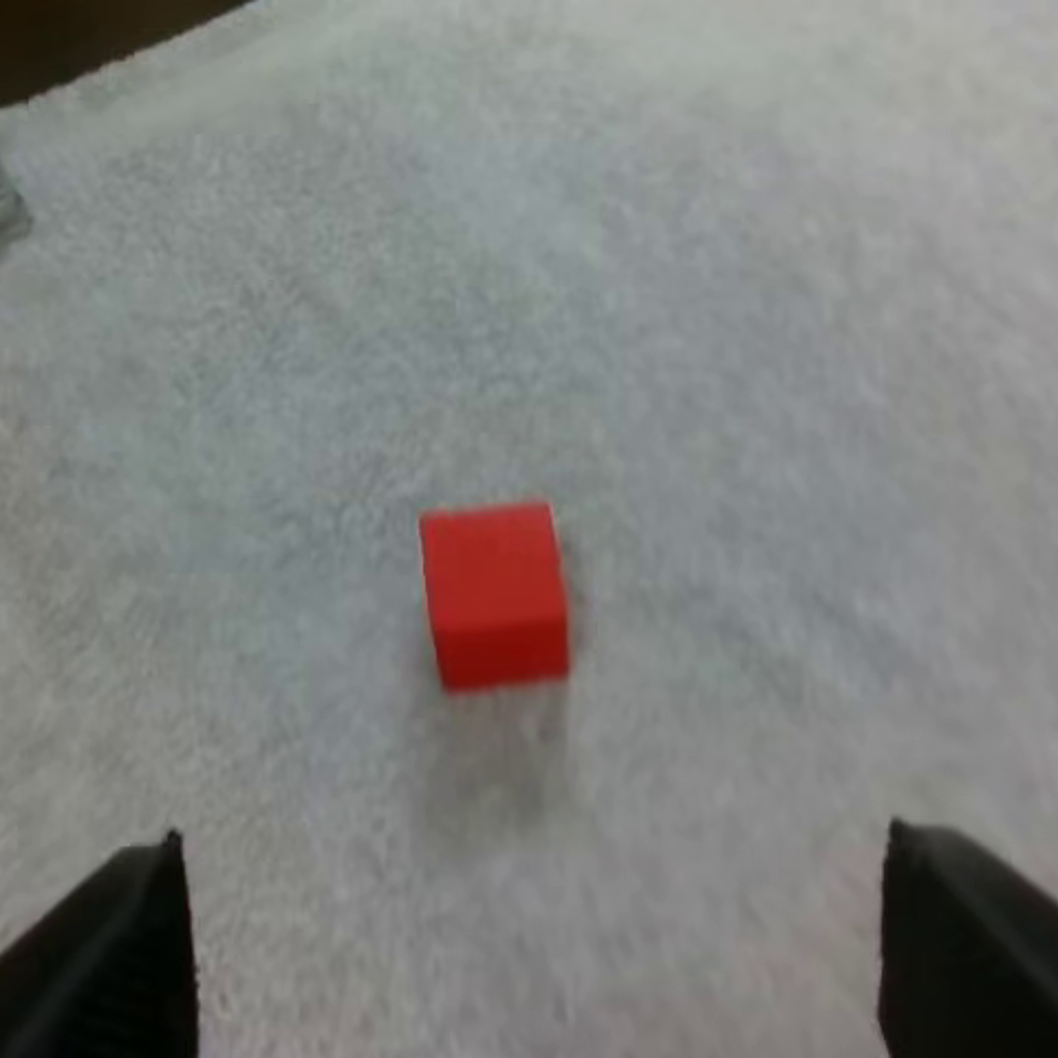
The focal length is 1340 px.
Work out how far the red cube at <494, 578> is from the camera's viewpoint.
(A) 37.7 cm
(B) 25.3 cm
A
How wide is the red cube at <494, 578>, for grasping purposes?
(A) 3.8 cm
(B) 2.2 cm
A
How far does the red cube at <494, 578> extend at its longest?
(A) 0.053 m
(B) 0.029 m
A
